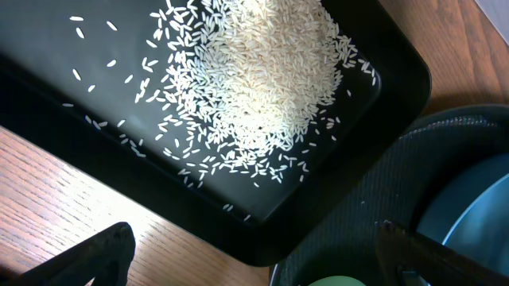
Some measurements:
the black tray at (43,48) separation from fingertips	17 cm
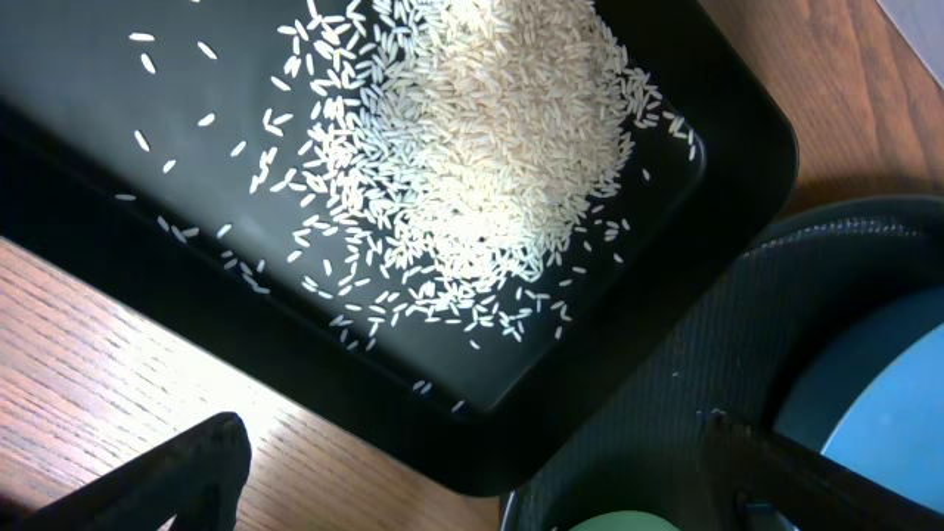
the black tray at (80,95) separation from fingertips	17 cm
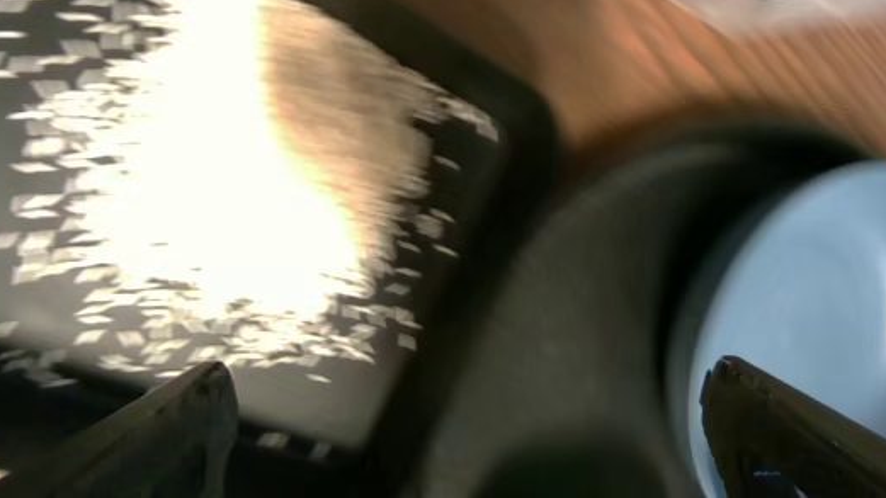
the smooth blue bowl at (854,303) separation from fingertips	33 cm
